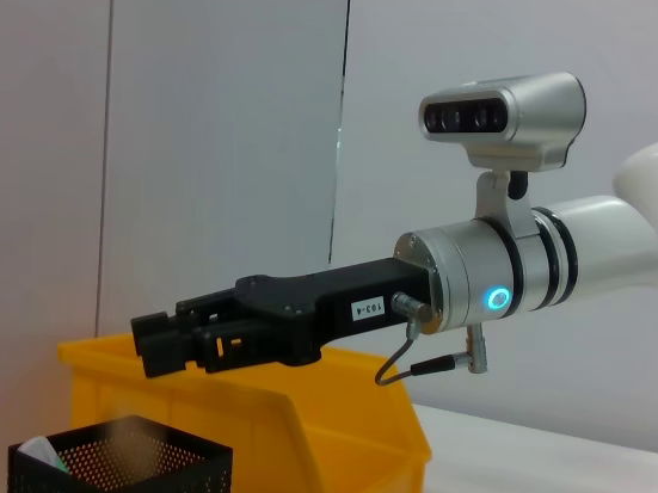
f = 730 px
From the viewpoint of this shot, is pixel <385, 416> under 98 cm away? yes
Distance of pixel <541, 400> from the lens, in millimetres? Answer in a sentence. The estimated depth of pixel <541, 400> from the camera is 845 mm.
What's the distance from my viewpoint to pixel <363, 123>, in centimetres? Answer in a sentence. Seen from the camera, pixel <363, 123> lies at a depth of 91.1 cm.
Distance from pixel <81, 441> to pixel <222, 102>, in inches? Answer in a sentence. As the crow flies, pixel <222, 102> to pixel <81, 441> is 16.1 in.
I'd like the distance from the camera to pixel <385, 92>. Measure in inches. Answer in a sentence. The distance between the lens and pixel <385, 92> is 35.4 in.
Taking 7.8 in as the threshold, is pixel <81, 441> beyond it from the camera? yes
